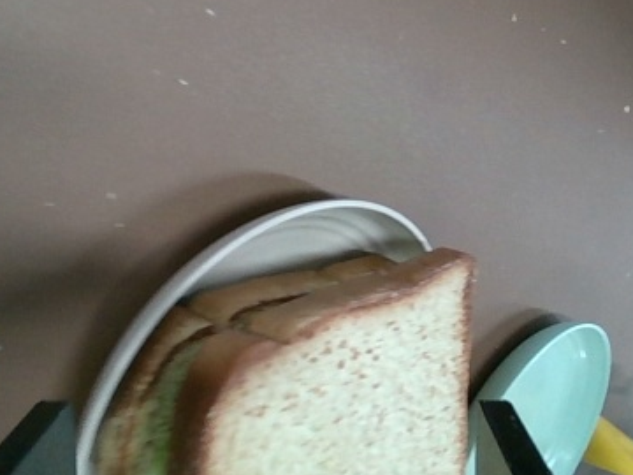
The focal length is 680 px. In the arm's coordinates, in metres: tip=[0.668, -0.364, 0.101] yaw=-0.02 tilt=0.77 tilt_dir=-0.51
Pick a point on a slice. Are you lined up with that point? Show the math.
Slice: at (320, 423)
Where the gripper would land if lowered vertically: (92, 242)
Error right in the picture ≈ 0.041 m
Error up in the picture ≈ -0.057 m
Picture right, in the arm's axes = (cos(yaw), sin(yaw)) = (cos(-0.02), sin(-0.02)) = (1.000, -0.020)
Picture up, in the arm's axes = (-sin(yaw), cos(yaw)) = (0.020, 1.000)
Move = error right × picture right + error up × picture up = 0.041 × (1.000, -0.020) + (-0.057) × (0.020, 1.000) = (0.040, -0.058) m
Target = tip + move = (0.668, -0.364) + (0.040, -0.058) = (0.708, -0.422) m
Length of the move = √(0.040² + (-0.058)²) = 0.070 m
Lined up (within 0.02 m)? 0.070 ≥ 0.02, so no
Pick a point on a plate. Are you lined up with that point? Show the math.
Plate: at (305, 236)
Where the gripper would land if lowered vertically: (92, 242)
Error right in the picture ≈ 0.087 m
Error up in the picture ≈ -0.028 m
Picture right, in the arm's axes = (cos(yaw), sin(yaw)) = (cos(-0.02), sin(-0.02)) = (1.000, -0.020)
Picture up, in the arm's axes = (-sin(yaw), cos(yaw)) = (0.020, 1.000)
Move = error right × picture right + error up × picture up = 0.087 × (1.000, -0.020) + (-0.028) × (0.020, 1.000) = (0.086, -0.030) m
Target = tip + move = (0.668, -0.364) + (0.086, -0.030) = (0.754, -0.394) m
Length of the move = √(0.086² + (-0.030)²) = 0.091 m
Lined up (within 0.02 m)? 0.091 ≥ 0.02, so no
